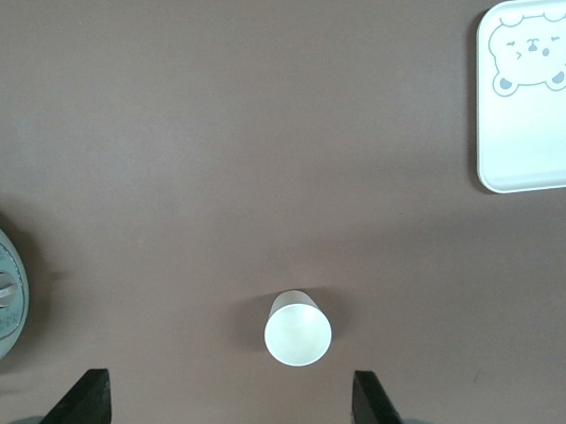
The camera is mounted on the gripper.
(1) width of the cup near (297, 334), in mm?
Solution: 77 mm
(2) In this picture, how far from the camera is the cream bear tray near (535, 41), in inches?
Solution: 19.1 in
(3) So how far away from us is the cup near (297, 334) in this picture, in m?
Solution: 0.467 m
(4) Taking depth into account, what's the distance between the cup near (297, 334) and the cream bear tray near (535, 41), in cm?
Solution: 44.5 cm
